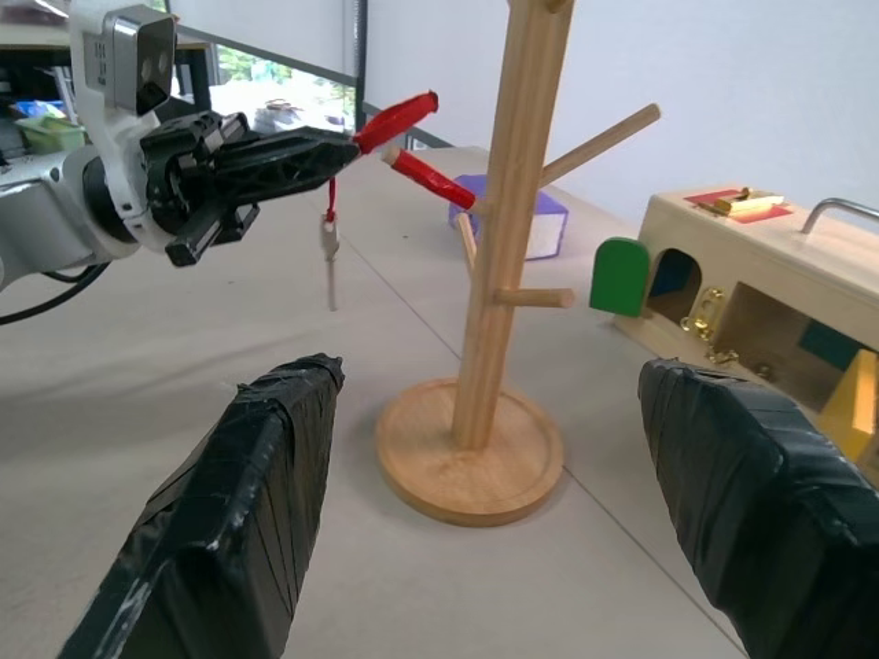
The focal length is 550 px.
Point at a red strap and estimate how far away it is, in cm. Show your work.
Location: (394, 120)
Edge pixels: (358, 142), (437, 95)
Apparent span = √((437 - 358)² + (142 - 95)²) = 92 px
Real span ≈ 4.5 cm
Depth = focal length · real span / apparent span = 550 · 4.5 / 92 = 26.9 cm
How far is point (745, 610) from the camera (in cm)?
6.9
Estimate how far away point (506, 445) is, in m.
0.362
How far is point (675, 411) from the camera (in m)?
0.086
